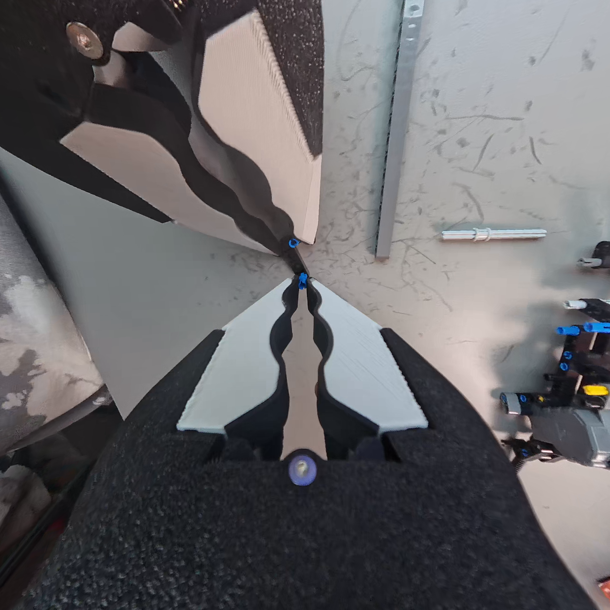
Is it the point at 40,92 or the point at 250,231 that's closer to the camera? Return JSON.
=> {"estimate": "point at 40,92"}
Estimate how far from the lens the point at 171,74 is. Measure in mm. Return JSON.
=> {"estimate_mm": 128}
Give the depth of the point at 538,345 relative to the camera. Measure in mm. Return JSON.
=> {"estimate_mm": 174}
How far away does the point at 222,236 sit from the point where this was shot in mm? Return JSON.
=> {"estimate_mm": 122}
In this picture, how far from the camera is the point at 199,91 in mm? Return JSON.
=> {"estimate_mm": 67}
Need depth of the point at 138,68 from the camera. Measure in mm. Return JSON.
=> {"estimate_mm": 85}
